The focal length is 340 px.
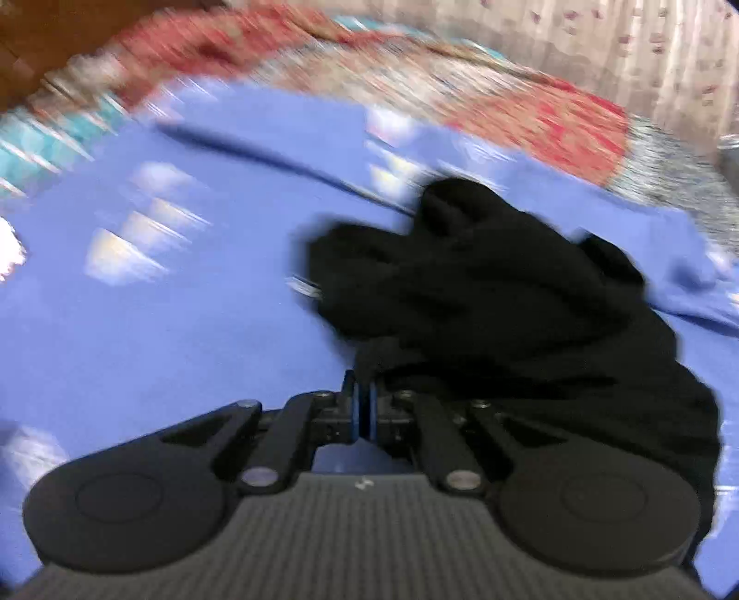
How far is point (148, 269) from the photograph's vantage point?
1.002ft

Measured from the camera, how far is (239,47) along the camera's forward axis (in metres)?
0.686

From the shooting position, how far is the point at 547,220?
380mm

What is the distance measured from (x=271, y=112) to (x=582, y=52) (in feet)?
3.365

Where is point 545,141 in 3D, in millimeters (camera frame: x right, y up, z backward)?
(279, 238, -436)

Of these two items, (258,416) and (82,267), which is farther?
(82,267)

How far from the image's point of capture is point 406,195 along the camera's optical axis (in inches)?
16.80

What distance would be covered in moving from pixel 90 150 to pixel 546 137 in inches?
35.16

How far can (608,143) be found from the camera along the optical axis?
18.75 inches

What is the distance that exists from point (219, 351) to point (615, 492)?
0.266m

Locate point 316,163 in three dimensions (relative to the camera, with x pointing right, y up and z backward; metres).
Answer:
(-0.066, 0.191, -0.462)

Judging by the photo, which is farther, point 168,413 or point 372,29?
point 372,29

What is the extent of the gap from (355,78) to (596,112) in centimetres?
53.2

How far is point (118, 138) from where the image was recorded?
577mm

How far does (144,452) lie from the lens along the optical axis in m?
0.056

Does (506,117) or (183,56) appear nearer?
(506,117)

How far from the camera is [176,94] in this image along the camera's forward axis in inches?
24.78
